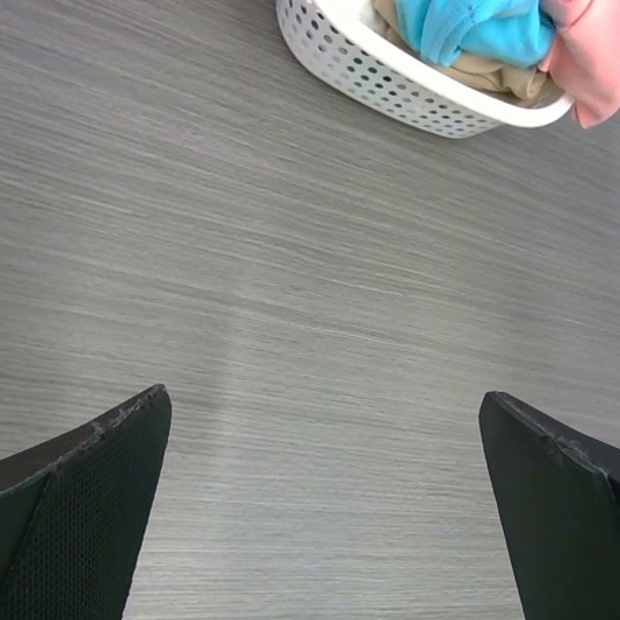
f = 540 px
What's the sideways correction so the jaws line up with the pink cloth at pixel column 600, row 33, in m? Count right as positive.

0.156

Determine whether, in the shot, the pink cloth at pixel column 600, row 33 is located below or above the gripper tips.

above

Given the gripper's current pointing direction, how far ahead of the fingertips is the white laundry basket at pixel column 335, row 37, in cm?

26.3

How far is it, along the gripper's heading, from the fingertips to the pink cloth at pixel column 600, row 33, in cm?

24.7

